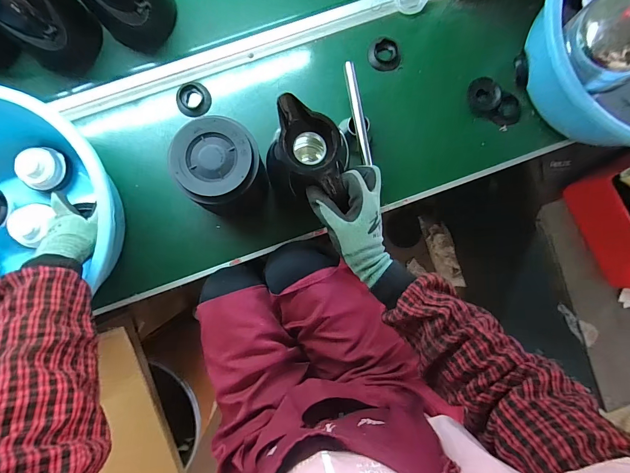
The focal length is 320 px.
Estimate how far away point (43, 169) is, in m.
0.528
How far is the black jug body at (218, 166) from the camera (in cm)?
51.7
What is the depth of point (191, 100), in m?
0.577
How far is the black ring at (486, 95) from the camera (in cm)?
59.7
